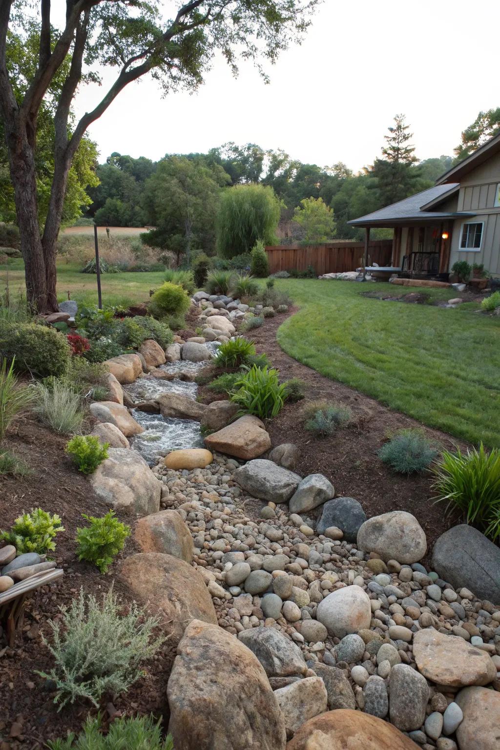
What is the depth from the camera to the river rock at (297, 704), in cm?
245.3
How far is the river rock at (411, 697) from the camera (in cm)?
263.3
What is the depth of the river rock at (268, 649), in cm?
275.0
